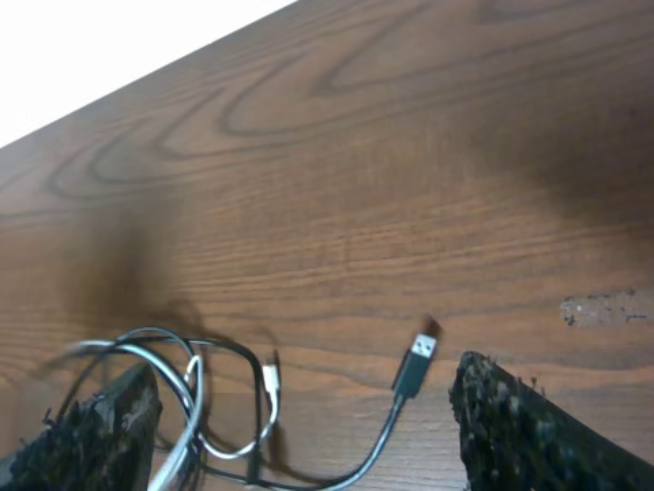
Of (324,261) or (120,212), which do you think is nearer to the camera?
(324,261)

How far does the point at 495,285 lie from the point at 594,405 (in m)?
0.078

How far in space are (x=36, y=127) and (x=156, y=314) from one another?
401 mm

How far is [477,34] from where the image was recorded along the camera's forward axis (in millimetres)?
320

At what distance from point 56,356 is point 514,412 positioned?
19.81 inches

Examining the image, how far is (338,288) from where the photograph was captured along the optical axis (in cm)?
32.0

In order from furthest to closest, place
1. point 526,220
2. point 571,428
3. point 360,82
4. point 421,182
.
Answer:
point 360,82
point 421,182
point 526,220
point 571,428

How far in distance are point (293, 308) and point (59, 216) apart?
14.30 inches

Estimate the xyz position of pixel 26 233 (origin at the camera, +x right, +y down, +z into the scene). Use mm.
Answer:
(-390, -15, 542)

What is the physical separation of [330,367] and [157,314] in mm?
183

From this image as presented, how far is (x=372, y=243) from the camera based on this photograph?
0.316 meters

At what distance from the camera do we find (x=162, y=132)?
0.460 metres

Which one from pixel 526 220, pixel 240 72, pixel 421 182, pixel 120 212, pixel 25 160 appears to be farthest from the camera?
pixel 25 160

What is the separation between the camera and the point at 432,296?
28.8 cm

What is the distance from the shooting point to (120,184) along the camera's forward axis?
0.473 meters

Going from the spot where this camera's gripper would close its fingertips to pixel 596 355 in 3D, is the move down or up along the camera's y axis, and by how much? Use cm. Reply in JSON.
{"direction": "down", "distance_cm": 2.3}

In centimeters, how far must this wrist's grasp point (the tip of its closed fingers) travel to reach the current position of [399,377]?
20.1

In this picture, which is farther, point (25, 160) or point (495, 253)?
point (25, 160)

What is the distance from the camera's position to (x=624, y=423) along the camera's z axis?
9.01 inches

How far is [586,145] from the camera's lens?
0.270m

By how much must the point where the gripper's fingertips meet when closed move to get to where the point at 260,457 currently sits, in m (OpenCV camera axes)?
(-0.040, 0.117, 0.219)

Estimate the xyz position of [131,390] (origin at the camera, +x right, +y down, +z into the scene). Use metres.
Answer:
(-0.035, 0.026, 0.077)

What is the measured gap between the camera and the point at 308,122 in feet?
1.220

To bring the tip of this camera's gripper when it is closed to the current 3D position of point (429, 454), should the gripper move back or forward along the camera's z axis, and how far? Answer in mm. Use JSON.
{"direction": "forward", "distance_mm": 170}

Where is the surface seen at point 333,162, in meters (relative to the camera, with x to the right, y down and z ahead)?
(0.004, -0.065, 0.349)

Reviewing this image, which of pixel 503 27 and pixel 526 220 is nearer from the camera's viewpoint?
pixel 526 220

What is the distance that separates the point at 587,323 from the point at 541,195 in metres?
0.078
